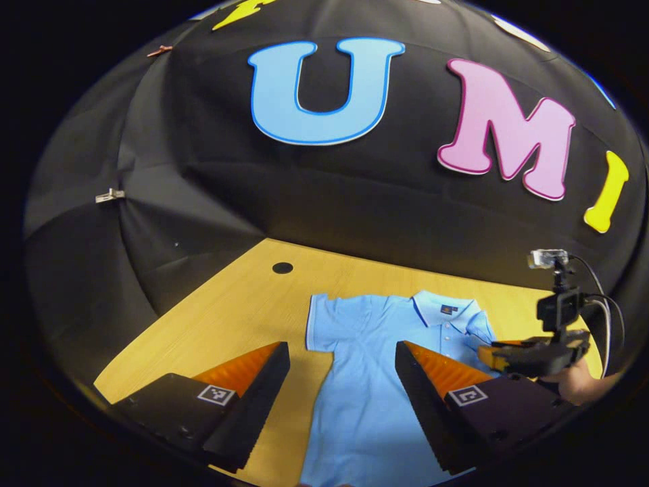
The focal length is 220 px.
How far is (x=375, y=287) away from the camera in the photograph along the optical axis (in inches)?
19.10

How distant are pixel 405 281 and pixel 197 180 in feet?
2.192

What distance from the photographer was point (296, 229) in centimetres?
58.3

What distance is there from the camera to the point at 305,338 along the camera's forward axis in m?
0.340

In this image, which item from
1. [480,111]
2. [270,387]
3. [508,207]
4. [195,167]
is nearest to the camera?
[270,387]

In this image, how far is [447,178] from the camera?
364mm

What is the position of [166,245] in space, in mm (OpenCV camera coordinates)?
(-498, 2, 548)

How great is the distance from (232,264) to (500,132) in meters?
0.713

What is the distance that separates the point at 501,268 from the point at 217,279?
2.428 feet

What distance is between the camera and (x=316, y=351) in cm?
31.7

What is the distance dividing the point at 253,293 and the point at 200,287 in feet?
0.450

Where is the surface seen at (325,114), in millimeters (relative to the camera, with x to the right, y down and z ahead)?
(-4, -286, 354)

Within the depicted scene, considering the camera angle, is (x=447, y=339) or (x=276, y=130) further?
(x=276, y=130)

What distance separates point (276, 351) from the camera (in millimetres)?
130

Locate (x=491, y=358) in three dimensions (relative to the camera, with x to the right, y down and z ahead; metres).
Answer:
(0.259, 0.207, 0.216)

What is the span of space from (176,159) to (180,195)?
131 mm

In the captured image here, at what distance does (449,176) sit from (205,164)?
60.9 centimetres

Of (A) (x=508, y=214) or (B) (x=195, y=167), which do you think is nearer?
(A) (x=508, y=214)

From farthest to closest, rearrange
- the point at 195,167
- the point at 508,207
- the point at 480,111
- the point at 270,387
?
the point at 195,167 > the point at 508,207 > the point at 480,111 > the point at 270,387

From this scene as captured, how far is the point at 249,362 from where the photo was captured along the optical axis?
111mm

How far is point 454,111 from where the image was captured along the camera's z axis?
0.277 metres

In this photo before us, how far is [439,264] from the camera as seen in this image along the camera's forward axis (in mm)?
509

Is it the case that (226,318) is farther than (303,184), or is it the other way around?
(303,184)
